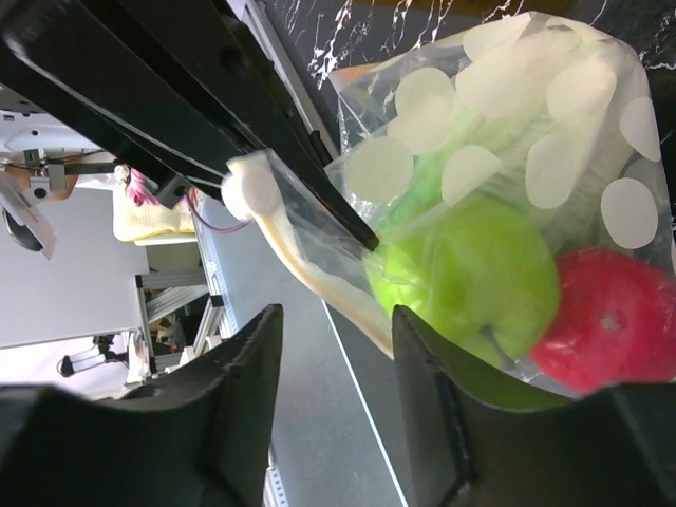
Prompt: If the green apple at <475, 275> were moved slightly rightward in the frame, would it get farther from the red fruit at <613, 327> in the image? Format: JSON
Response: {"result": "no"}

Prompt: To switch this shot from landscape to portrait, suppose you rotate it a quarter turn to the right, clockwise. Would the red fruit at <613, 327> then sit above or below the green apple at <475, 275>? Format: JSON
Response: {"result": "below"}

